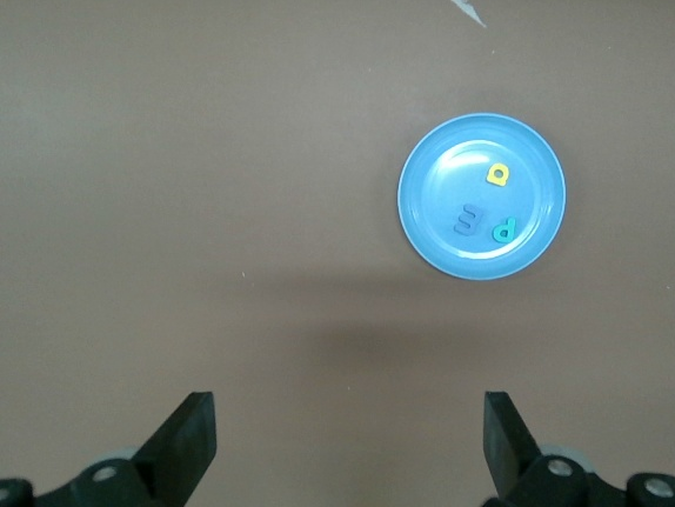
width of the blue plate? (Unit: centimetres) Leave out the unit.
19.7
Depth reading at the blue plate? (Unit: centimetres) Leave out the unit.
55.1
